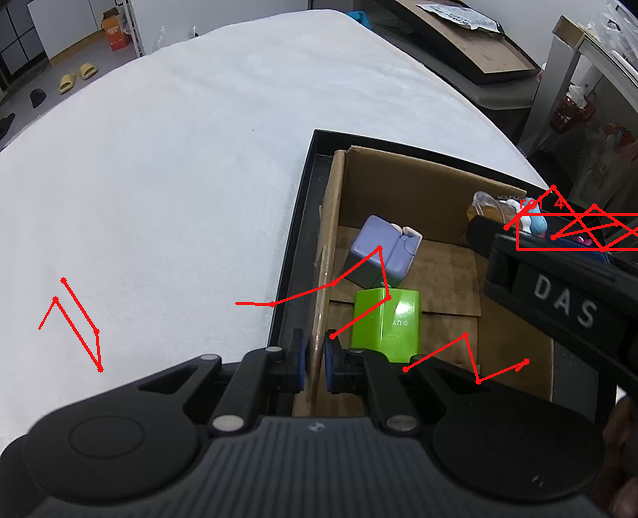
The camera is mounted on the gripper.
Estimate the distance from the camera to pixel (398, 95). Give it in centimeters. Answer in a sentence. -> Pixel (398, 95) appears at a camera distance of 34.7 centimeters.
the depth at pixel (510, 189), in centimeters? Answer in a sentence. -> The image puts pixel (510, 189) at a depth of 17.4 centimeters.
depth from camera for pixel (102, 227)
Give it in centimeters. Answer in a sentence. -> From the viewpoint of this photo, pixel (102, 227) is 24.6 centimeters away.
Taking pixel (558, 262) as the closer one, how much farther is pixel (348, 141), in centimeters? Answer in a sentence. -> How much farther pixel (348, 141) is than pixel (558, 262) from the camera: 20.4 centimeters.
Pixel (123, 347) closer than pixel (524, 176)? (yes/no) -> Yes
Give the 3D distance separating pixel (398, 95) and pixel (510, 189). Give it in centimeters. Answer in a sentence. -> In the real scene, pixel (398, 95) and pixel (510, 189) are separated by 25.0 centimeters, point to point.
